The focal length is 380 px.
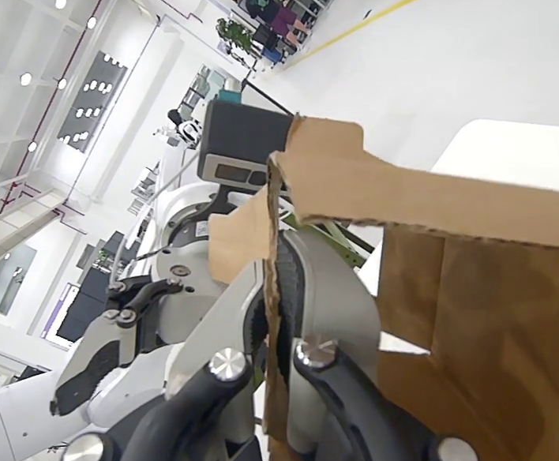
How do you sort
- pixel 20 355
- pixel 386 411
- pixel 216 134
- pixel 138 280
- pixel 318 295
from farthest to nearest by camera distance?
pixel 20 355
pixel 138 280
pixel 216 134
pixel 318 295
pixel 386 411

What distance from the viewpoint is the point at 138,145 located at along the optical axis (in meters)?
6.561

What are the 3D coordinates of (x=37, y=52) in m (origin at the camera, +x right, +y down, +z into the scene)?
(-3.828, -2.809, 5.989)

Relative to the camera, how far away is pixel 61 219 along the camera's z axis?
6249 mm

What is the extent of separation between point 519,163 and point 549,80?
1256 mm

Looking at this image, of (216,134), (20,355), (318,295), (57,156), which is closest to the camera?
(318,295)

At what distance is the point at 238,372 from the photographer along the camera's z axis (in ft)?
0.261

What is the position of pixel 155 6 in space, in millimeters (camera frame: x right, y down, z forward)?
(-2196, -3910, 6731)

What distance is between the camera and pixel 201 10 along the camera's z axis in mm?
6574

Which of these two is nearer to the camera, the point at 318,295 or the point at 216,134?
the point at 318,295

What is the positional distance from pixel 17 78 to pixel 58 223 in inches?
90.01

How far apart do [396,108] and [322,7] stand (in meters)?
4.022

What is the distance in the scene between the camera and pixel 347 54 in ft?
12.354

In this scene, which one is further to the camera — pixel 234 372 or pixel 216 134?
pixel 216 134

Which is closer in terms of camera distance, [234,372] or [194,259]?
[234,372]

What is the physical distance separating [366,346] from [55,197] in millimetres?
7538

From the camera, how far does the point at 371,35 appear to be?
3.428 meters

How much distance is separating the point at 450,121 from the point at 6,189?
7113mm

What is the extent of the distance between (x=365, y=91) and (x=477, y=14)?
955 mm

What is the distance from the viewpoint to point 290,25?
5626 millimetres

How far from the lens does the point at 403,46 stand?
8.889ft

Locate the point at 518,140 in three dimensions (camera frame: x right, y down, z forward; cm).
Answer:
(30.0, -11.6, 46.6)

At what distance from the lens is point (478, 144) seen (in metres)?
0.531
